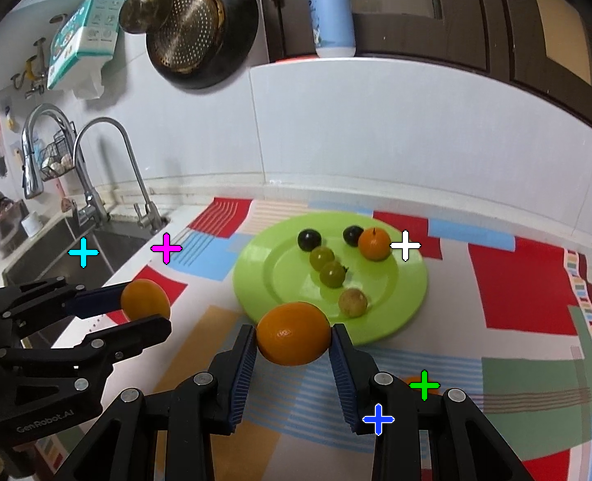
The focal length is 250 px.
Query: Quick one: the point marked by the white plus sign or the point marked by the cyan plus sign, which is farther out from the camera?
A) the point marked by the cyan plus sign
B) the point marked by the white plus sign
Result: A
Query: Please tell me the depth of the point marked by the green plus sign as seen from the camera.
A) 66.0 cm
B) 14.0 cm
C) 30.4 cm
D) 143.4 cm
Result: B
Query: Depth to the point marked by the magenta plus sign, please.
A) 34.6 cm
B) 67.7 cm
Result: A
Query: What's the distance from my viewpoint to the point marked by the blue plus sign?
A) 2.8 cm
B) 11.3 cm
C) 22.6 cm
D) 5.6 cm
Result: D
